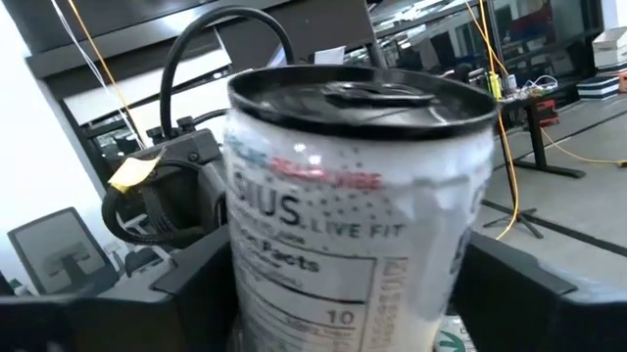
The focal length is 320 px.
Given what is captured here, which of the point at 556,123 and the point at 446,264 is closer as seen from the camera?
the point at 446,264

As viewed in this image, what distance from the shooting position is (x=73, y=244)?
2.554 metres

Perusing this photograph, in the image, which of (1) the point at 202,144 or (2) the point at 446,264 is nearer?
(2) the point at 446,264

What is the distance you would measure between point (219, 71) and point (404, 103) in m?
3.249

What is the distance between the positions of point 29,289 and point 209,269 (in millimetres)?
3331

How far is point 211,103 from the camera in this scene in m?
2.995

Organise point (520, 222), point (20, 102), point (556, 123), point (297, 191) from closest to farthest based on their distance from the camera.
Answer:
point (297, 191)
point (520, 222)
point (20, 102)
point (556, 123)

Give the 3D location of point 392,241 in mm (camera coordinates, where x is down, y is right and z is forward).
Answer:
(12, 14, 60)

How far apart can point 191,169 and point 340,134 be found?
0.596 feet

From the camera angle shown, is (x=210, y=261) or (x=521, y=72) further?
(x=521, y=72)

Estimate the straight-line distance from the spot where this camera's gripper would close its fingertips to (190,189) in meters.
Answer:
0.144

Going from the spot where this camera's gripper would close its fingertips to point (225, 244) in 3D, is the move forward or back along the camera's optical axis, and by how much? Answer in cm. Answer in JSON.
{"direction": "back", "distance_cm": 2.7}

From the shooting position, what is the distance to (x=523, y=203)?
2.390 m

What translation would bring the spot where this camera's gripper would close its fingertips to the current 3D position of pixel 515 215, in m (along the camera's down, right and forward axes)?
(0.261, 1.388, 2.135)

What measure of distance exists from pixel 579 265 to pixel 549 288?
214.7 centimetres

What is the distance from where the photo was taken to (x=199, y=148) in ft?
0.719

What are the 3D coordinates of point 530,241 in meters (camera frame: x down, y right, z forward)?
(0.410, 1.338, 1.994)

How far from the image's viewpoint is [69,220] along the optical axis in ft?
8.442

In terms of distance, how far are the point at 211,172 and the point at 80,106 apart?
351.5 centimetres

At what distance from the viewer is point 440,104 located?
80mm

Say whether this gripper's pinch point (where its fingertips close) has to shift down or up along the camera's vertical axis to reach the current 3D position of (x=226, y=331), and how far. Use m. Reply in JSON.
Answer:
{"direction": "down", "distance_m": 0.023}

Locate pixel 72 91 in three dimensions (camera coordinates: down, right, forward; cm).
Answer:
(-77.9, -225.3, 287.4)

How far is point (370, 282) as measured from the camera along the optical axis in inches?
2.49

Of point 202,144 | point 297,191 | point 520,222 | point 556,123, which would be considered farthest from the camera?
point 556,123

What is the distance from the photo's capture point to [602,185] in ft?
7.387

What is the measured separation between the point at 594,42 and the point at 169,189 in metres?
5.240

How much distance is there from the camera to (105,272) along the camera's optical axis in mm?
2622
